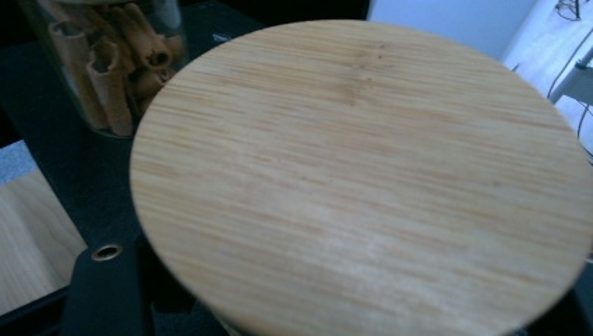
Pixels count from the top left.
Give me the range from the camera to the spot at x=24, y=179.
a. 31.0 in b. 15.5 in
b.

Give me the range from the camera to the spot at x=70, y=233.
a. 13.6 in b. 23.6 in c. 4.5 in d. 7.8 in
a.

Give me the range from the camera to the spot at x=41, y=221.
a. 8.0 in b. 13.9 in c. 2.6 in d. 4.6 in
b.

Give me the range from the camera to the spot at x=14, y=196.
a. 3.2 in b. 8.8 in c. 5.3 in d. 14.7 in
d.

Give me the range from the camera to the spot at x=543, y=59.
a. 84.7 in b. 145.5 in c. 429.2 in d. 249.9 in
a.

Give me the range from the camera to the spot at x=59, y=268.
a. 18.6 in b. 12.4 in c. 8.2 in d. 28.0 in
b.

